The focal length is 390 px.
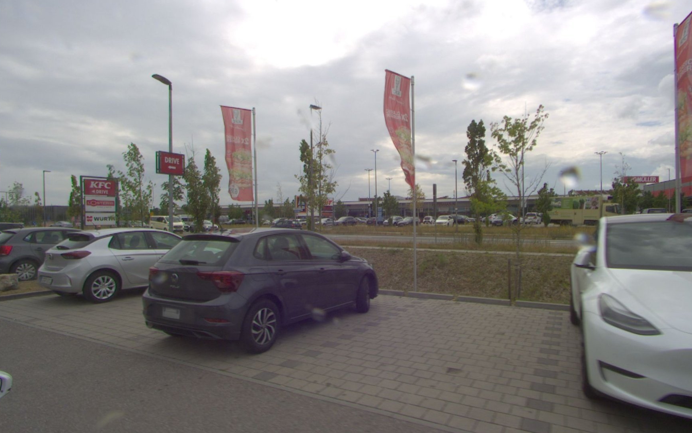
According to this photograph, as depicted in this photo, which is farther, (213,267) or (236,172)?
(236,172)

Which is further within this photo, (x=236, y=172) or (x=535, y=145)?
(x=236, y=172)

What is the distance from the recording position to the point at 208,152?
32.7m

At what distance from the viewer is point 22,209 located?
39.3 metres

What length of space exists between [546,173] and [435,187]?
10868mm

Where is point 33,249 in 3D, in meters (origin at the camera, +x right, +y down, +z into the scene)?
(-8.55, 0.88, 10.95)

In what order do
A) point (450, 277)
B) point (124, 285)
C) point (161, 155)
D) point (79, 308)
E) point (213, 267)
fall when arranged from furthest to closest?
point (450, 277) > point (161, 155) > point (124, 285) > point (79, 308) > point (213, 267)

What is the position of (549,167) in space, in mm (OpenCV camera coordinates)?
(5537, -1263, 10457)

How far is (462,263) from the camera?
15129 mm

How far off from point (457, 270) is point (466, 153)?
768 centimetres

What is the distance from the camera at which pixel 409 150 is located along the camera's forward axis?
44.6ft

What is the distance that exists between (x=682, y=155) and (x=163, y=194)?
1824cm

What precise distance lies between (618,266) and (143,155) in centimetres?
2369

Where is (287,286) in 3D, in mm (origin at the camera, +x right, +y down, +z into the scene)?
(-733, 854, 4966)

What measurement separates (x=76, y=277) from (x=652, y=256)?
9446 millimetres

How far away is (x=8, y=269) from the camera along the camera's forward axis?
1032 cm

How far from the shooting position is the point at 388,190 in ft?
173

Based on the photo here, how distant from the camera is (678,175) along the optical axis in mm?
10037

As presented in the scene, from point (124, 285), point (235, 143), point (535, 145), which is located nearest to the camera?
point (124, 285)

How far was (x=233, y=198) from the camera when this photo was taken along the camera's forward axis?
55.7ft

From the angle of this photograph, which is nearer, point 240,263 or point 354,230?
point 240,263

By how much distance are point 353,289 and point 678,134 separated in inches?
390

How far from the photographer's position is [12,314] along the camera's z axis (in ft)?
22.1
